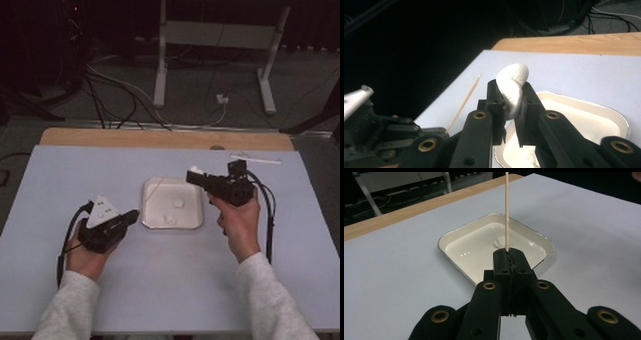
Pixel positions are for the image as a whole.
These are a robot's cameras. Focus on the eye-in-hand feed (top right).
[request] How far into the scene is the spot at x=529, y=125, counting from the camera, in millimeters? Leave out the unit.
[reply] 81
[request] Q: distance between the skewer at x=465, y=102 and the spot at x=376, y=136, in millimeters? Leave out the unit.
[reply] 245
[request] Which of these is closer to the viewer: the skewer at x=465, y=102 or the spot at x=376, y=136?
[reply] spot at x=376, y=136
